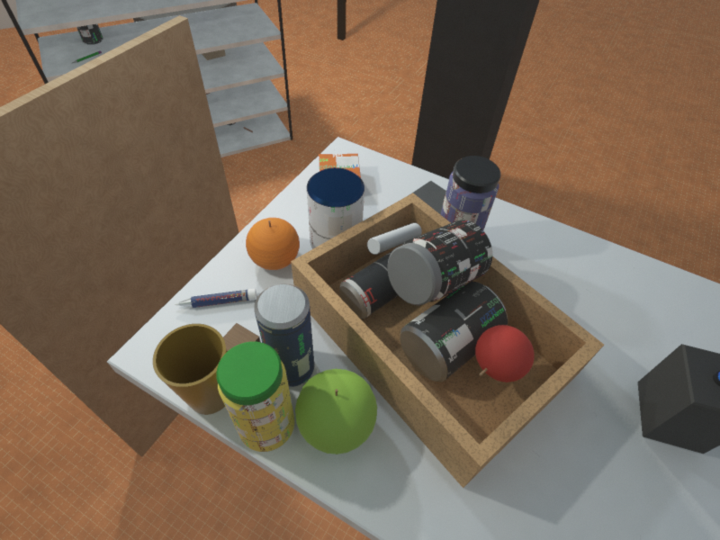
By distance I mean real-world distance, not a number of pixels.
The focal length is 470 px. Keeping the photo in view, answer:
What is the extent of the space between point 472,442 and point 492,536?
10.3 centimetres

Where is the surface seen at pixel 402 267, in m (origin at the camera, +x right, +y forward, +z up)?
(0.046, 0.506, 0.002)

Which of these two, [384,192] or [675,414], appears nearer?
[675,414]

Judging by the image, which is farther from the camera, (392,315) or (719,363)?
(392,315)

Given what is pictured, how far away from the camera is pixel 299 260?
1.830ft

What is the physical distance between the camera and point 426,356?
0.512 metres

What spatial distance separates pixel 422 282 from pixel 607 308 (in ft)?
0.978

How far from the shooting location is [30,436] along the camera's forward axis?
4.416 ft

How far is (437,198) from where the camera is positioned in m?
0.733

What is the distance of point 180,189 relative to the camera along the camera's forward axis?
1008 mm

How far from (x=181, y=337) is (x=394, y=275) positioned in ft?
0.768

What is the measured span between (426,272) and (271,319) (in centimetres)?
16.4

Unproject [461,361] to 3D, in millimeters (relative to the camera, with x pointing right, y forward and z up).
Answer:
(111, 510, -100)

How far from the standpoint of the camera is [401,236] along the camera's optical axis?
1.909 ft

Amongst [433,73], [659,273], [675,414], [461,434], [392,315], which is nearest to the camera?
[461,434]

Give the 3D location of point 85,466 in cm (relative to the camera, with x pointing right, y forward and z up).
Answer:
(-76.2, 130.0, -54.7)

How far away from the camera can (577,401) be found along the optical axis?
539mm

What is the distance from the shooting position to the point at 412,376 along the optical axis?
0.470 meters

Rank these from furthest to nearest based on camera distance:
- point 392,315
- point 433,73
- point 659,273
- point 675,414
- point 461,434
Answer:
point 433,73
point 659,273
point 392,315
point 675,414
point 461,434

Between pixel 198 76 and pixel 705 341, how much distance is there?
3.119 feet

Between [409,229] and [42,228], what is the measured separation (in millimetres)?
603

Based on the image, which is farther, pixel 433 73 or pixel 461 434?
pixel 433 73

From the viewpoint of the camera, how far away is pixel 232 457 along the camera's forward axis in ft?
4.364
